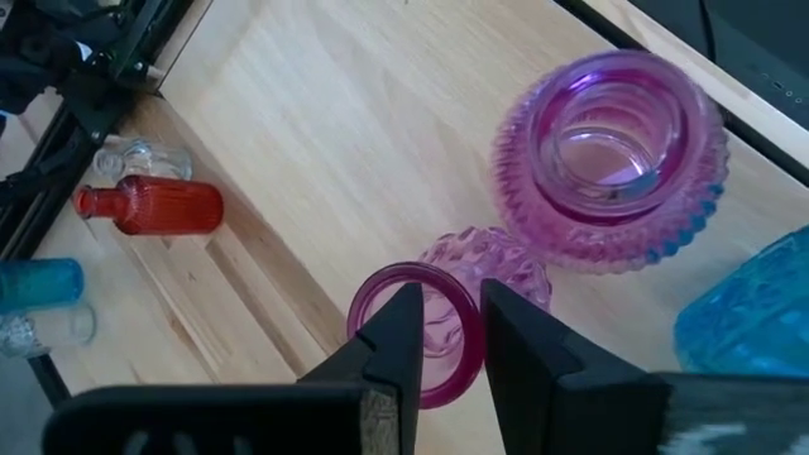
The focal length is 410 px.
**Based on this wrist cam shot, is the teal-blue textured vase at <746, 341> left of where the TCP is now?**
No

